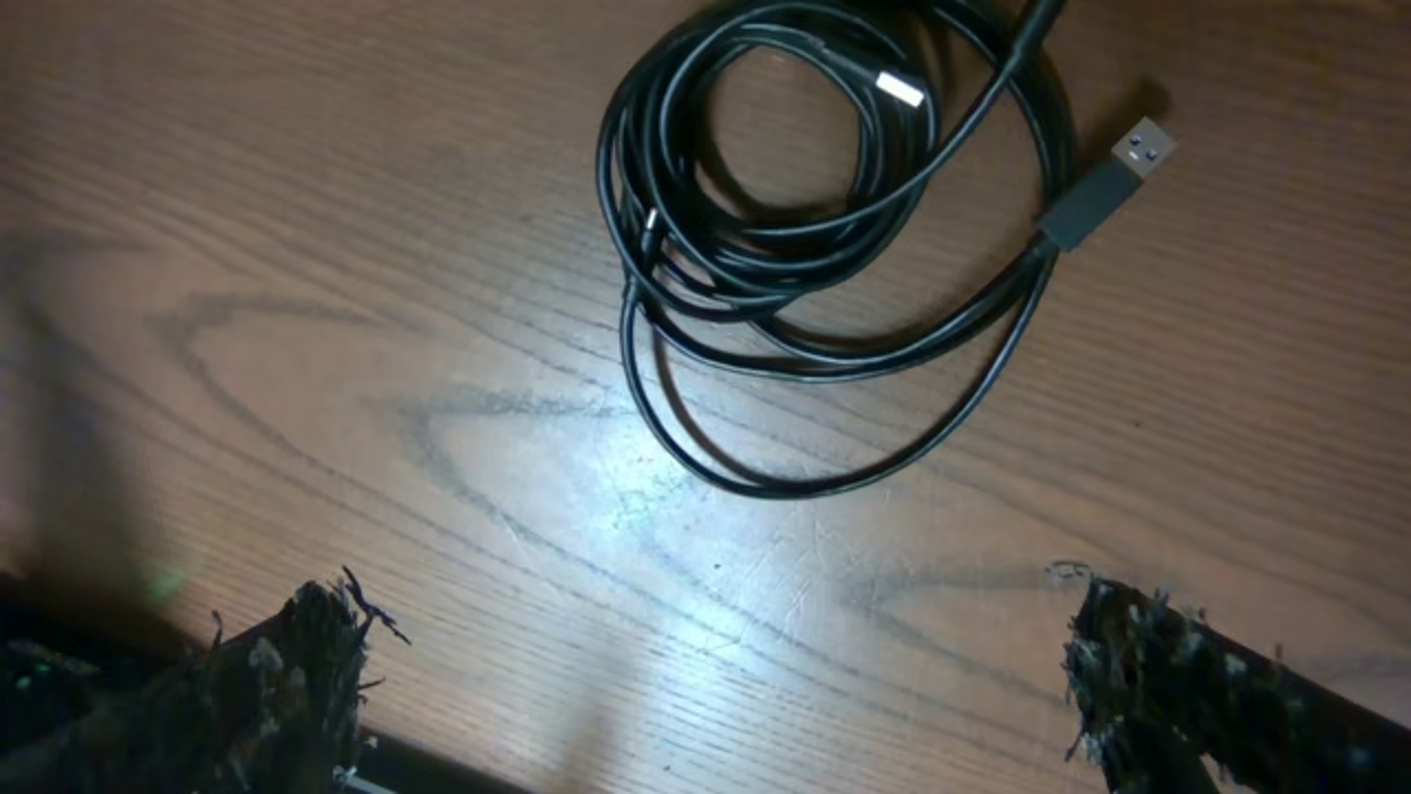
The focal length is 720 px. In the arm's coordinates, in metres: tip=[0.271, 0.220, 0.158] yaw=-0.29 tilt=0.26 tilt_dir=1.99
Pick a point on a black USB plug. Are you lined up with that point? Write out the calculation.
Black USB plug: at (1105, 188)
Where the gripper would land: (783, 386)
Error right in the picture ≈ 0.092 m
Error up in the picture ≈ 0.067 m
Picture right, in the arm's axes = (cos(yaw), sin(yaw)) = (cos(-0.29), sin(-0.29)) = (0.958, -0.286)
Picture up, in the arm's axes = (-sin(yaw), cos(yaw)) = (0.286, 0.958)
Move = error right × picture right + error up × picture up = 0.092 × (0.958, -0.286) + 0.067 × (0.286, 0.958) = (0.107, 0.038) m
New position = tip + move = (0.271, 0.220) + (0.107, 0.038) = (0.378, 0.258) m
Length of the move = √(0.107² + 0.038²) = 0.114 m
Lined up (within 0.02 m)? 0.114 ≥ 0.02, so no
